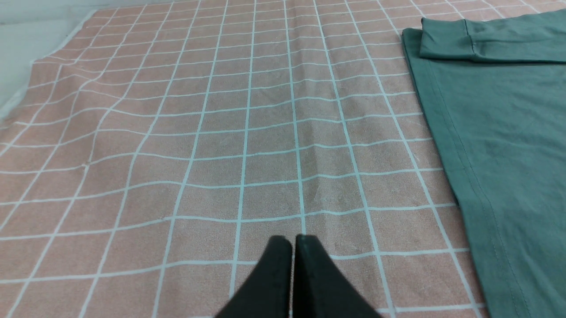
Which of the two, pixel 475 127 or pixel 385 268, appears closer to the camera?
pixel 385 268

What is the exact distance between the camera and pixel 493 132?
347mm

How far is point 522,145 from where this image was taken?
33.0 cm

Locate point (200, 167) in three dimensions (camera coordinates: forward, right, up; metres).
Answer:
(0.346, -0.073, -0.003)

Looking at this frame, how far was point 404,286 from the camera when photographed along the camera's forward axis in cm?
24.3

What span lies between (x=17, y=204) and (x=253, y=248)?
211mm

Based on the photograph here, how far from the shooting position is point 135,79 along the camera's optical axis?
48.9 centimetres

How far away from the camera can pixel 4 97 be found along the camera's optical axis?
19.78 inches

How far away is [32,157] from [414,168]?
35.0 cm

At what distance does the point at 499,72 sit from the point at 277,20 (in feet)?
1.038

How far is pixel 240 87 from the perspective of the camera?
0.452m

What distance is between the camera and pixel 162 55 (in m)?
0.538

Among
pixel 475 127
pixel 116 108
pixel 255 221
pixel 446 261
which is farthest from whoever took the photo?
pixel 116 108

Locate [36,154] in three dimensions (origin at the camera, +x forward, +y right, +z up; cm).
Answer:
(38.5, -23.8, 0.9)

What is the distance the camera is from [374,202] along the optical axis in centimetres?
29.8

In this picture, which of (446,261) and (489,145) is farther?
(489,145)

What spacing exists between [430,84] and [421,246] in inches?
8.33

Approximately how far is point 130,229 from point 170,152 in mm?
89

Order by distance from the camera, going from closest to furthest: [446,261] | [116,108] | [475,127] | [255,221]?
[446,261], [255,221], [475,127], [116,108]

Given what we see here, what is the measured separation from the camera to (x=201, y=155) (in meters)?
0.359

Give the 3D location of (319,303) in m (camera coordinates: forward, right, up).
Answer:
(0.079, 0.007, -0.027)

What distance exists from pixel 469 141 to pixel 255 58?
27.8 cm

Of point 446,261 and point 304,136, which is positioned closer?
point 446,261
